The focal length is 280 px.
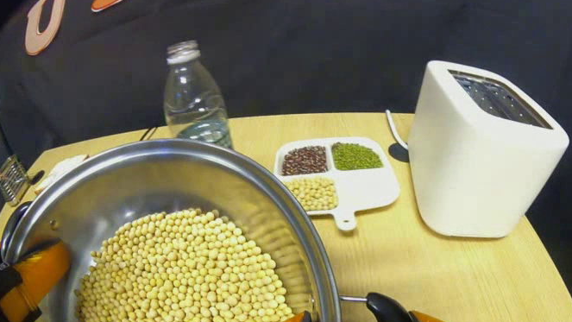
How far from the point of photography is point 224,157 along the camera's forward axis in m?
0.20

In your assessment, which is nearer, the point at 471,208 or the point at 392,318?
the point at 392,318

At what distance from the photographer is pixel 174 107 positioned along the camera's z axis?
0.779 feet

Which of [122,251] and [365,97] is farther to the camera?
[365,97]

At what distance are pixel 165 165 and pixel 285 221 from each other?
4.67 inches

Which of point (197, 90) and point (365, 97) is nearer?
point (197, 90)

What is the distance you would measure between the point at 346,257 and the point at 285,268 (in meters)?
0.11

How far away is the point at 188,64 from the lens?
8.92 inches

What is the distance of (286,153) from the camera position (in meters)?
0.42

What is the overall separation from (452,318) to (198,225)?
0.787ft

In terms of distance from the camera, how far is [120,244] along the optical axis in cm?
21.2

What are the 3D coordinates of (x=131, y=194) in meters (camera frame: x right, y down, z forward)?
(-0.139, 0.025, 0.225)

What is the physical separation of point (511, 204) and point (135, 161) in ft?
1.14

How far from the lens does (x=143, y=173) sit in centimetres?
22.0

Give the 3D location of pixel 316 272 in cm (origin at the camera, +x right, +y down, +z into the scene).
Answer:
(1.3, 5.9, 12.4)

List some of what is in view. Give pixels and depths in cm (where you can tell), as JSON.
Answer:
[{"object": "white toaster", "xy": [490, 154], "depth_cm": 19.4}, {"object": "water bottle", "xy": [193, 98]}, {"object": "pot", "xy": [162, 176], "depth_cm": 22.3}, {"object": "divided bean tray", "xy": [341, 172]}]

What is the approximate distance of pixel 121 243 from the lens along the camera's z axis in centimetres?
21.2

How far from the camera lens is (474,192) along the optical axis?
0.722 feet
